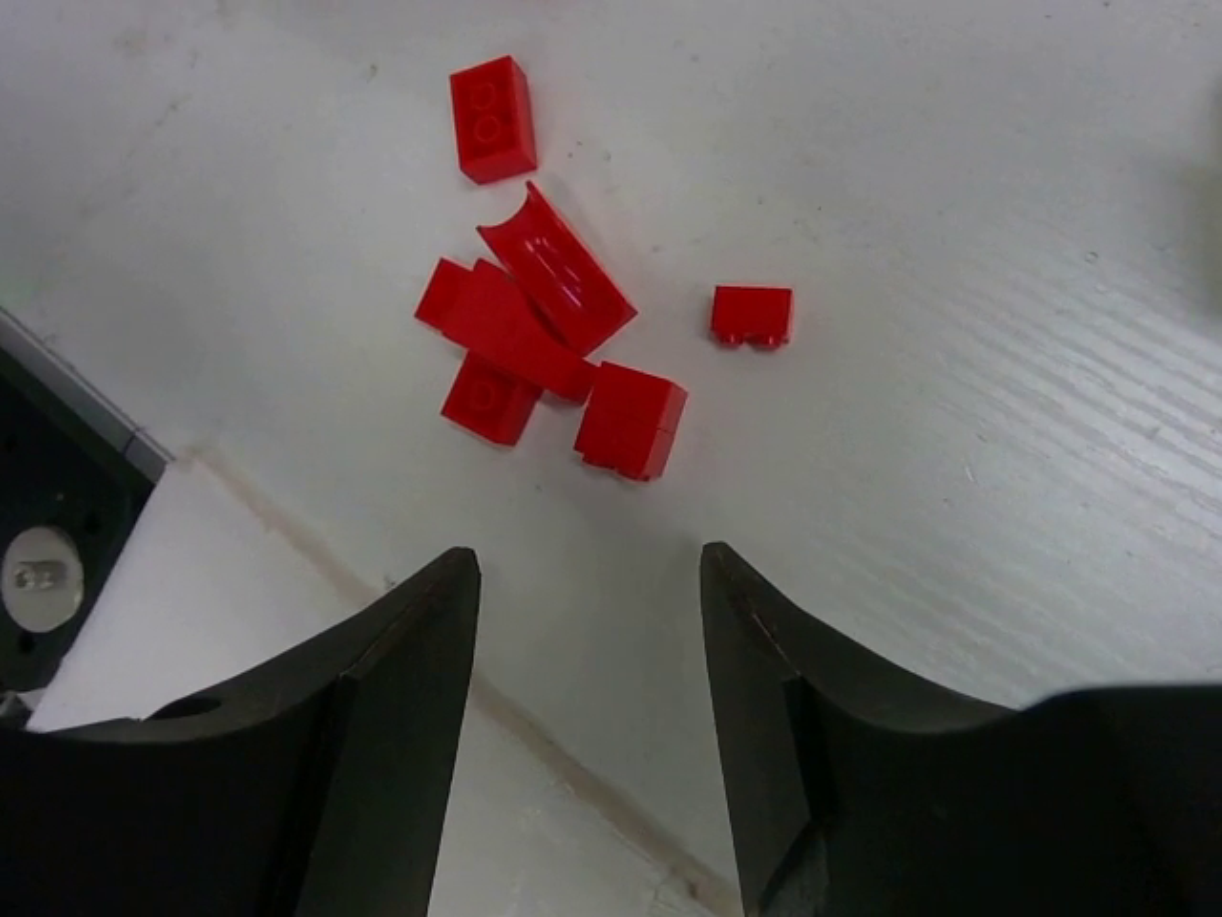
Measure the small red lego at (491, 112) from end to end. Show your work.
Physical span ≈ 2.6 cm
Edge pixels: (485, 63), (500, 178)
Span in the image = √((500 − 485)² + (178 − 63)²) = 116 px
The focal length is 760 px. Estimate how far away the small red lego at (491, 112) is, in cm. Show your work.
Distance from the camera = focal length × physical span ÷ span in the image = 760 × 2.6 ÷ 116 = 17.0 cm
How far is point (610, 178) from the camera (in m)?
0.172
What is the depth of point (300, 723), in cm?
6.8
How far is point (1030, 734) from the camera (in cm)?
3.6
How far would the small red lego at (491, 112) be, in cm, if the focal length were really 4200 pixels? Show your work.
Distance from the camera = focal length × physical span ÷ span in the image = 4200 × 2.6 ÷ 116 = 94.1 cm
